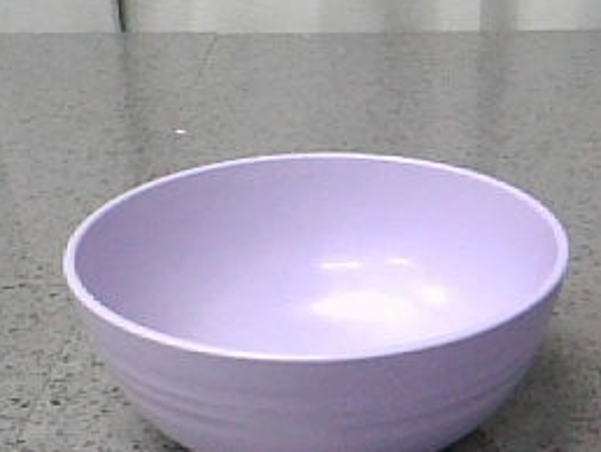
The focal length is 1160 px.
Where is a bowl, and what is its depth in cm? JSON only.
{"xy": [308, 315], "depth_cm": 36.5}
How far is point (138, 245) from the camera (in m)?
0.34
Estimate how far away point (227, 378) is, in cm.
26.1
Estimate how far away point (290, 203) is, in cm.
36.8
